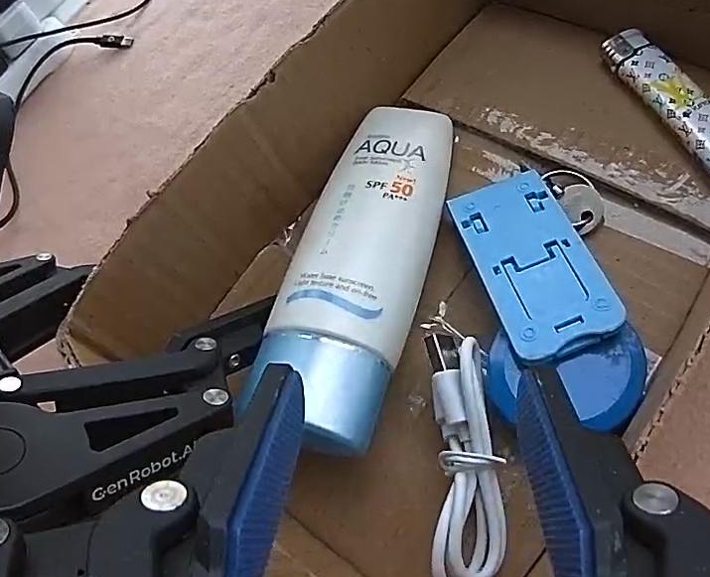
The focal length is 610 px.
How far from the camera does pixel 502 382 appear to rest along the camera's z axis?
177 mm

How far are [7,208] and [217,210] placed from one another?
21.3cm

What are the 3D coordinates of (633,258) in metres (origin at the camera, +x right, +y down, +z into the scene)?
(0.096, -0.009, 0.198)

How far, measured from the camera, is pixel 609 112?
8.83 inches

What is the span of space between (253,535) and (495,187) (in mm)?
168

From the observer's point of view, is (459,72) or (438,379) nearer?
(438,379)

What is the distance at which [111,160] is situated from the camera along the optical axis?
0.328m

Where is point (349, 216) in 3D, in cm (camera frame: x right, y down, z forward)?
(-0.2, -2.4, 20.9)

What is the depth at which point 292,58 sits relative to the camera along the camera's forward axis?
0.716 feet

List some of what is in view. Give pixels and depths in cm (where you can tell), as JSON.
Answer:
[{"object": "bright blue plastic phone stand", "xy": [528, 273], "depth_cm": 19.1}, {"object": "pale blue cap", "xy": [340, 385], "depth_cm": 17.8}, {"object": "coiled white USB cable", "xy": [464, 486]}]

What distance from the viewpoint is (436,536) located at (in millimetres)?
165

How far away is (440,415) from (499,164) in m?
0.108

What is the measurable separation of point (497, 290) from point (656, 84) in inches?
4.27

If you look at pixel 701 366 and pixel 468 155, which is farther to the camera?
pixel 468 155

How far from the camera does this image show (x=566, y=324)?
17.6 cm

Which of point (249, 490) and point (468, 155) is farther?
point (468, 155)

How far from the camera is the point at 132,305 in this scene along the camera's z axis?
0.214m

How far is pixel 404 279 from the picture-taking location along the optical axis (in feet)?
0.649
